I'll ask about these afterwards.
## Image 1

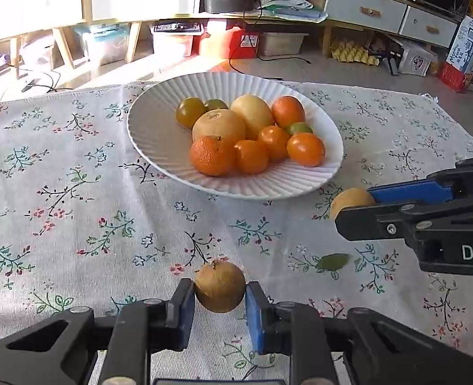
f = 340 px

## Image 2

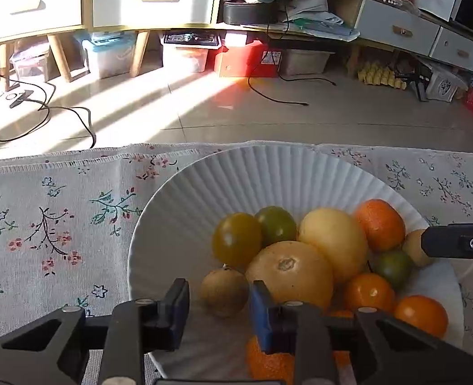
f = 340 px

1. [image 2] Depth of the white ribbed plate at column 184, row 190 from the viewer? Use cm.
21.0 cm.
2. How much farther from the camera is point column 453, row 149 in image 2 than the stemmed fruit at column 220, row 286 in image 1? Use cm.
99.8 cm.
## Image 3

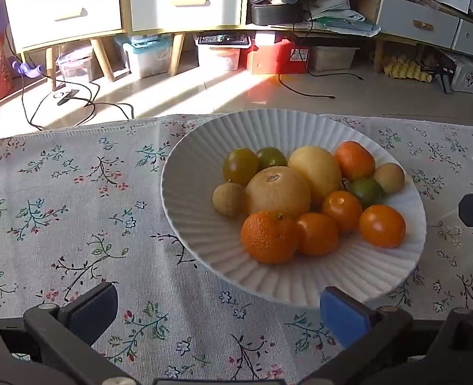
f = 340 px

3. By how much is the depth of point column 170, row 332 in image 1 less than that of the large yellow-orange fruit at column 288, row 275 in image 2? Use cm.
7.2 cm.
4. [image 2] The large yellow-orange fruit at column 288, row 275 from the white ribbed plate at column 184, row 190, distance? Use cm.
8.5 cm.
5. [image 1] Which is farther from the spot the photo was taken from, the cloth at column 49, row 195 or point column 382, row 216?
The cloth at column 49, row 195.
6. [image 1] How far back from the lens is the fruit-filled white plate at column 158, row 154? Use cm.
28.0 cm.
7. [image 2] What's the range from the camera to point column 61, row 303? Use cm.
17.1 cm.
